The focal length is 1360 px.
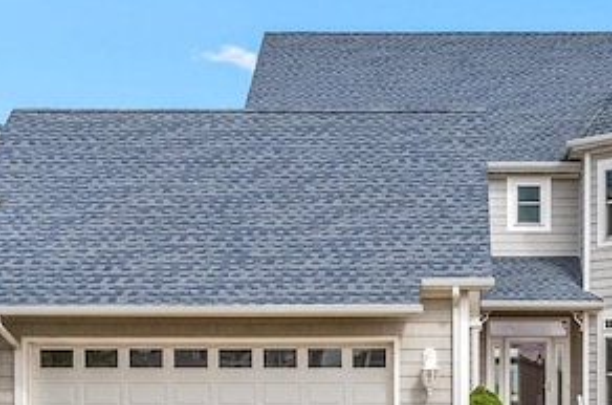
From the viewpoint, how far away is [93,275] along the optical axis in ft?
58.5

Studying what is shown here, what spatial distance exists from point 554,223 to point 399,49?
695cm

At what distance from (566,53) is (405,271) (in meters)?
13.5

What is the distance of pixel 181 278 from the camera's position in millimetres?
17724

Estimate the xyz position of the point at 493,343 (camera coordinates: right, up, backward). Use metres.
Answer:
(3.42, -2.56, -24.55)

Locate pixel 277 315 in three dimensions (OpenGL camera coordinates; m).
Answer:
(-0.36, -1.45, -17.41)

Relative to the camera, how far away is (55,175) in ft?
65.2

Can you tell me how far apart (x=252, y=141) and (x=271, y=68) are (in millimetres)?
10225

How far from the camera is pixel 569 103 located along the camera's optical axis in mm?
27452

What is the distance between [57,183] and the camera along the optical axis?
19713 millimetres

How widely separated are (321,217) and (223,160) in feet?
6.95

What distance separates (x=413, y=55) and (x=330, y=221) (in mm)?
12502

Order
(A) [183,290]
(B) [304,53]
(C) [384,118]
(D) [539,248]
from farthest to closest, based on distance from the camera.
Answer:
(B) [304,53]
(D) [539,248]
(C) [384,118]
(A) [183,290]

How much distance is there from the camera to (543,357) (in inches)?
967

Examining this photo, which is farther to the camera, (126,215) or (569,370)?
(569,370)

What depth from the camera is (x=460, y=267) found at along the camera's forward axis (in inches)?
684

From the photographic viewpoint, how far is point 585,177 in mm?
24248

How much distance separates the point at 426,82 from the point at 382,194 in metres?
10.7

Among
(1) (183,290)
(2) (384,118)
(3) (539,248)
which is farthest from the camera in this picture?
(3) (539,248)

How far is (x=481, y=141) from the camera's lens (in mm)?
19901

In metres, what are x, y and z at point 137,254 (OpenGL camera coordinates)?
(-2.24, -0.70, -18.20)

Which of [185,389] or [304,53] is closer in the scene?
[185,389]

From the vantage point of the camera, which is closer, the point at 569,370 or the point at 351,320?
the point at 351,320
